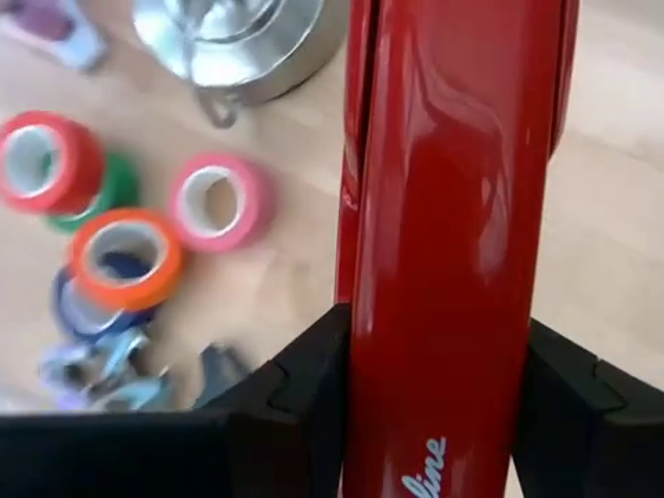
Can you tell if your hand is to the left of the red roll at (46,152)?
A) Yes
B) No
B)
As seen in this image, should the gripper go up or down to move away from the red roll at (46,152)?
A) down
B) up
A)
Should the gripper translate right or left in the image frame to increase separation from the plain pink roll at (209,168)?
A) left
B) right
B)
